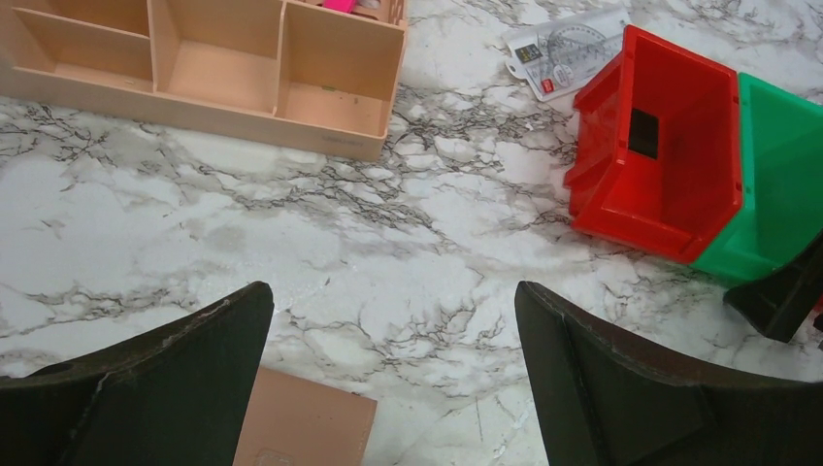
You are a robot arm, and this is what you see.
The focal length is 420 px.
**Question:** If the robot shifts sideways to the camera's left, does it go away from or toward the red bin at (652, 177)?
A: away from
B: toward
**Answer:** A

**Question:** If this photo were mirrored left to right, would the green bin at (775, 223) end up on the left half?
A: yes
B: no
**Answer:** A

